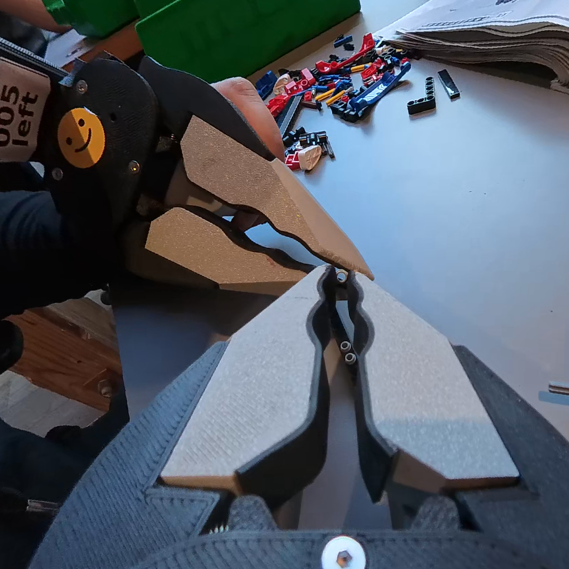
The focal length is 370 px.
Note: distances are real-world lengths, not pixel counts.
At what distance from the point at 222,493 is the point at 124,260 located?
14.9cm

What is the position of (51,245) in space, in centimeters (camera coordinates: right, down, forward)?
(-17.8, -2.7, 32.8)

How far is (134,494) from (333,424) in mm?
127

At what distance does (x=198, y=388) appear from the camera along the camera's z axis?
0.278ft

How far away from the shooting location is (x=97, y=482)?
67 mm

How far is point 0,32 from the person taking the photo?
43.07 inches

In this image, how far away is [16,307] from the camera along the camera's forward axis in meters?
0.361

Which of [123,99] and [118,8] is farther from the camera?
[118,8]

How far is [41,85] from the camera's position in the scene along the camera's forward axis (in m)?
0.178

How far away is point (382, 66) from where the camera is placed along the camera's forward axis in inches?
14.75

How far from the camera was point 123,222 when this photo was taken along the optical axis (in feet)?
0.607

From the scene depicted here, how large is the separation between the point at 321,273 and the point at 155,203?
0.325 feet

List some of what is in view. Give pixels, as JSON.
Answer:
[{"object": "small grey pin", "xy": [341, 277]}]

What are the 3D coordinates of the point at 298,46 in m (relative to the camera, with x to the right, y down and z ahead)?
(0.027, -0.317, 0.522)

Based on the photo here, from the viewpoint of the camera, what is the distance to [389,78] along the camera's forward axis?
0.352 m
